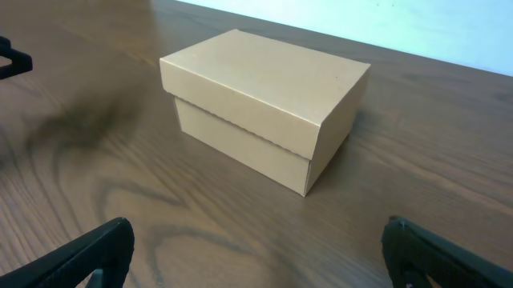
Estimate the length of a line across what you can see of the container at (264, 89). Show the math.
Actual size: about 15.6 cm
Edge pixels: (224, 153), (283, 43)
Size in the image = sqrt((283 - 224)^2 + (153 - 43)^2) = 125 px
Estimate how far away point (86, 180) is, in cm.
30.0
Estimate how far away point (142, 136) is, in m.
0.355
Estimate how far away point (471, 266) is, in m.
0.062
